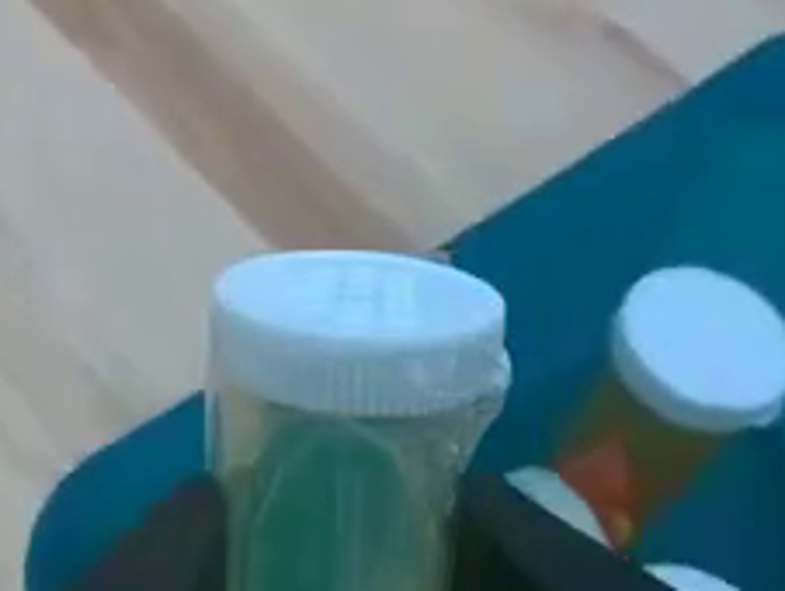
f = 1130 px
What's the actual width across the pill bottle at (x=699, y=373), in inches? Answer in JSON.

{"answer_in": 0.9}

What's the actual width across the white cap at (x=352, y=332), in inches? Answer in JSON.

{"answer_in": 1.0}

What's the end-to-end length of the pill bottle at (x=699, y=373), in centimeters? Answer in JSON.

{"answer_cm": 4.1}

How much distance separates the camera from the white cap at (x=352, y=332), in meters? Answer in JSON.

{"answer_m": 0.094}

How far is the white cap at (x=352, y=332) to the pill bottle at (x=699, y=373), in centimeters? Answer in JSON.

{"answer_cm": 9.2}

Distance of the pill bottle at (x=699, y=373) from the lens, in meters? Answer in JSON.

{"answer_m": 0.165}

